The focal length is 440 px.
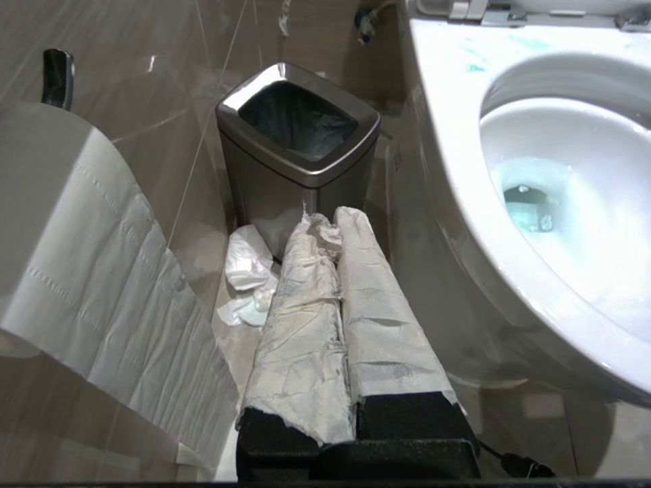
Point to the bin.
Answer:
[296,145]

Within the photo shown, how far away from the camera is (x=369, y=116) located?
0.681 m

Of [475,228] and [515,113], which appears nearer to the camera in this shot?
[475,228]

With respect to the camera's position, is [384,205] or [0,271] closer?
[0,271]

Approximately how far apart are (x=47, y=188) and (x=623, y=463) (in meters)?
0.917

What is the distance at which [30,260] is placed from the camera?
0.168m

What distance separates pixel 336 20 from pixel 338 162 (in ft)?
1.771

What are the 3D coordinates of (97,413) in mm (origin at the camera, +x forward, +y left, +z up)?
(408, 221, -165)

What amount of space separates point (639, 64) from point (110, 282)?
2.126 feet

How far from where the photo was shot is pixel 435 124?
1.645ft

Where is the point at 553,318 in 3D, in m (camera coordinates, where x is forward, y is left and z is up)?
(0.381, -0.188, -0.062)

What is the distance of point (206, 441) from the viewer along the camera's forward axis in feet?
1.715

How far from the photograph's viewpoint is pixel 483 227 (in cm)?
42.7

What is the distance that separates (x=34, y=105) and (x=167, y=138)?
0.349 m

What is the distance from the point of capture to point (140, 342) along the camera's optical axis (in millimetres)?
279

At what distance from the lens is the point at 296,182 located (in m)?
0.644

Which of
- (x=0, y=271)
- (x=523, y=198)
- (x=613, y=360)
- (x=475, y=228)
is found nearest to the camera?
(x=0, y=271)

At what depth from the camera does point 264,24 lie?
0.999 m
